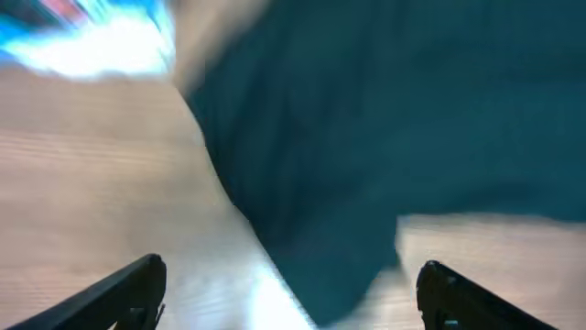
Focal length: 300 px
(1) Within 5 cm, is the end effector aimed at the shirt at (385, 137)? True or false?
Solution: False
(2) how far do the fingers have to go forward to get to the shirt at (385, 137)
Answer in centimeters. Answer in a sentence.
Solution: The forward distance from the fingertips along the tool axis to the shirt at (385, 137) is 27.2 cm.
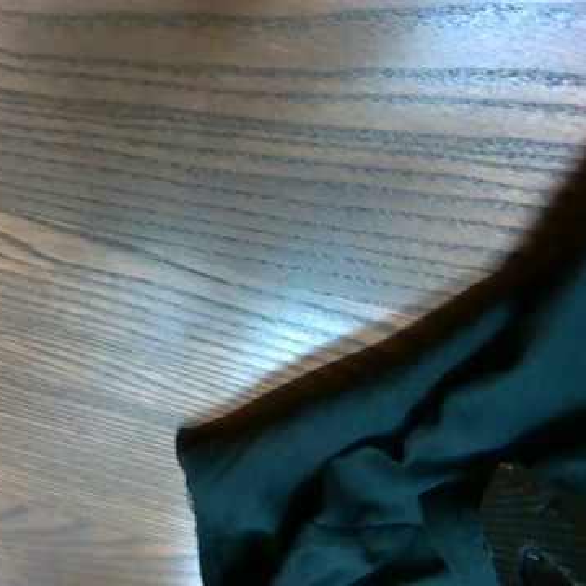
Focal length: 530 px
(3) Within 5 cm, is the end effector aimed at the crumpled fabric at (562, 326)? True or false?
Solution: False
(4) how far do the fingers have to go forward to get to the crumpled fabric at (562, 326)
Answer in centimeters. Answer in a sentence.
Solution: The forward distance from the fingertips along the tool axis to the crumpled fabric at (562, 326) is 6.5 cm.
